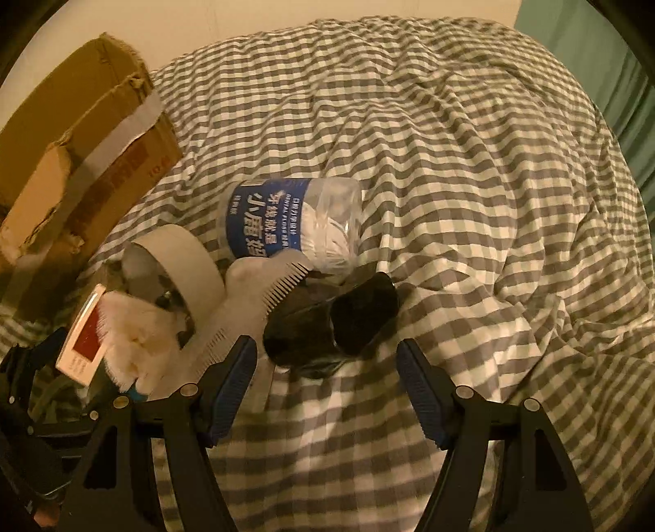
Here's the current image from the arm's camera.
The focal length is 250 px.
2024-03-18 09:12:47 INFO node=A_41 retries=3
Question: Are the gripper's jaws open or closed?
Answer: Open

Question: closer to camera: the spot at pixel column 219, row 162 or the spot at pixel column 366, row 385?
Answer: spot at pixel column 366, row 385

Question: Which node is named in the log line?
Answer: The node named in the log line is A_41.

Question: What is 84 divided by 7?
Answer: 12

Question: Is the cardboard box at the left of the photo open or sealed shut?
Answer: Open

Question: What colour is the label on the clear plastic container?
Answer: Blue

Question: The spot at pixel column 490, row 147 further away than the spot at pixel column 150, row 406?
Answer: Yes

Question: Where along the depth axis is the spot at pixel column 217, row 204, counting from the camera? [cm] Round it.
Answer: 21

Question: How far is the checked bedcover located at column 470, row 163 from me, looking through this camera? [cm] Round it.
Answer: 20

